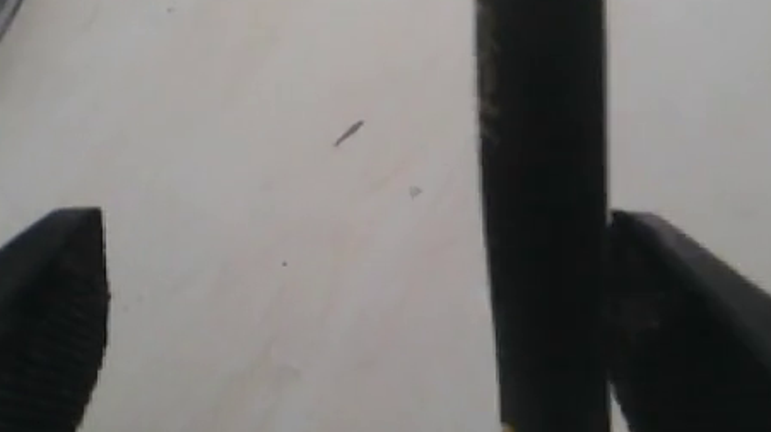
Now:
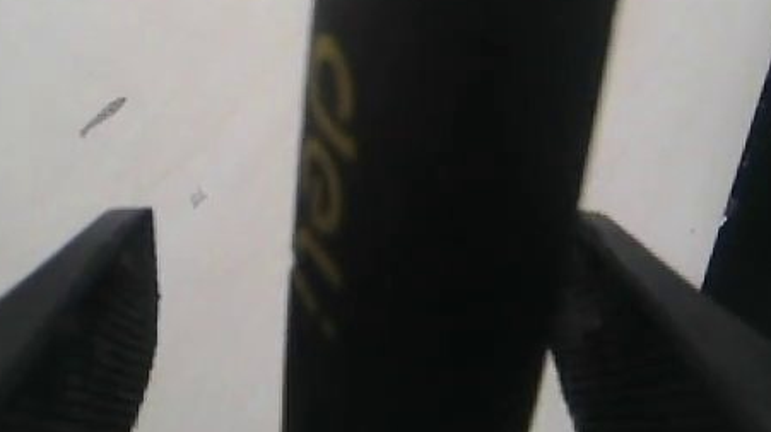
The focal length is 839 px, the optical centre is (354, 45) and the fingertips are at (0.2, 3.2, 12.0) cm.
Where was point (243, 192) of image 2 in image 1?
[447, 189]
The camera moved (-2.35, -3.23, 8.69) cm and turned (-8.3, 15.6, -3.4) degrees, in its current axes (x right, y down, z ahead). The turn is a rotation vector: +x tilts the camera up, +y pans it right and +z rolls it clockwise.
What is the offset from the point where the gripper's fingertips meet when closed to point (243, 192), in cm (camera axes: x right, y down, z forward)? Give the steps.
In image 1: (447, 189)
Lens distortion: small
Corrected for the turn = (447, 189) rotated by (8.3, -15.6, 3.4) degrees = (212, 64)
Shift in y = 64 - 192 = -128 px
Pixels from centre = 64 - 45 = 19 px
Depth = (focal length · move down - pixels from centre · move ahead) / shift = (839 · (-3.23) - 19 · 8.69) / (-128) = (-2709.97 - 165.11) / (-128) = -2875.08 / (-128) = 22.5 cm
Right of the camera = (x - centre x) · depth / focal length = (243 - 354) · 22.5 / 839 = -3.0 cm
Down from the camera = (y - centre y) · depth / focal length = (192 - 45) · 22.5 / 839 = 3.9 cm
Offset = (right, down, depth) - fingertips = (-3.0, 3.9, 22.5) - (0.2, 3.2, 12.0) = (-3.2, 0.7, 10.5) cm
Between the fingers? no
